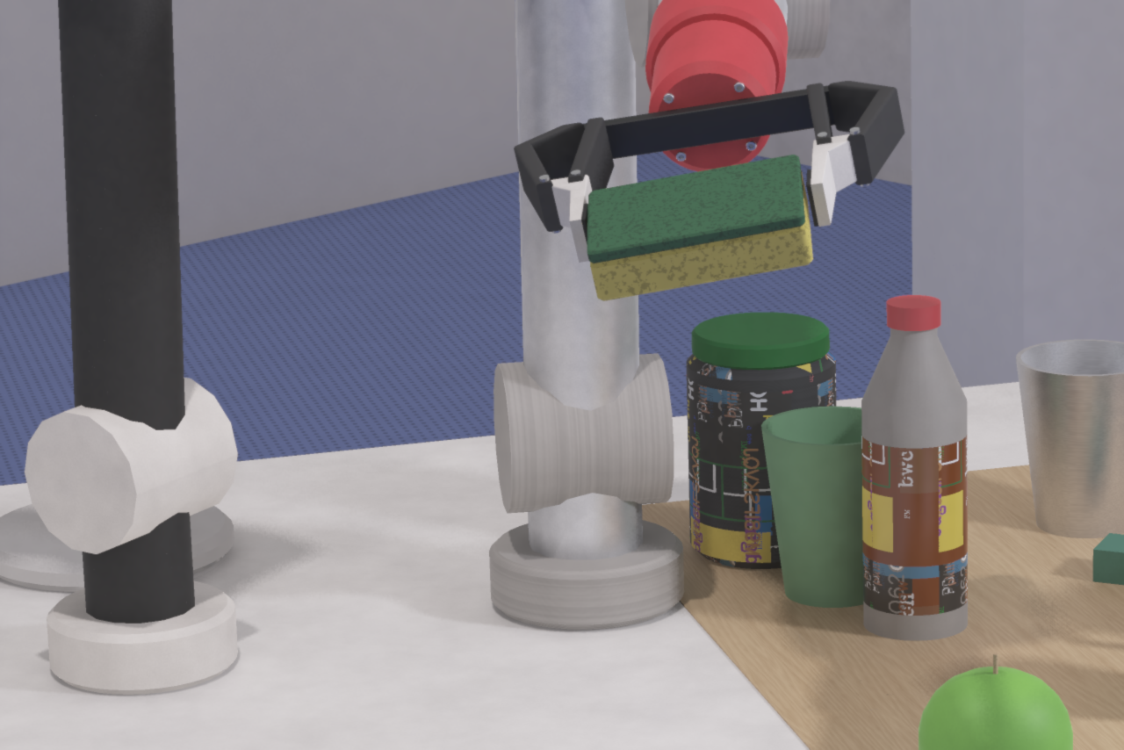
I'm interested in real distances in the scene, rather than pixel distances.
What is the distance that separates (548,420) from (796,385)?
168 mm

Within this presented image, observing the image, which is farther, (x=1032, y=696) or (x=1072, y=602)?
(x=1072, y=602)

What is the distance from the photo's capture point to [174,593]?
213.2 centimetres

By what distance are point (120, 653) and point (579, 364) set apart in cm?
30.4

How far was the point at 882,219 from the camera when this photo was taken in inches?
233.21

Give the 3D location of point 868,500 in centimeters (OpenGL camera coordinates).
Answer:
(17.2, -7.0, -215.8)

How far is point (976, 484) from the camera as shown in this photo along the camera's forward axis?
96.21 inches

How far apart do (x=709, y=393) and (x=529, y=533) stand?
13.8cm

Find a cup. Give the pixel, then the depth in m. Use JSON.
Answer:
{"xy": [1075, 435], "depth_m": 2.306}

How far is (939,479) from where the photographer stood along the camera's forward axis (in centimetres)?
213.8

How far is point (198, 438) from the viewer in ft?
6.960

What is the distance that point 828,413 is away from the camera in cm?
225.8

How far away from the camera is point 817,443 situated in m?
2.186

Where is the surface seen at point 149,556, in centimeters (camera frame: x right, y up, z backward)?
(-22.7, -10.0, -211.9)

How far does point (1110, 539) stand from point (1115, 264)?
249.1 centimetres

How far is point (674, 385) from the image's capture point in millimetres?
5047

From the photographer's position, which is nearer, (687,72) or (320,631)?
(687,72)

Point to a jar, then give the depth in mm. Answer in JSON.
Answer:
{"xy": [730, 419], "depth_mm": 2267}

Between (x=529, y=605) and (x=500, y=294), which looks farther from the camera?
(x=500, y=294)
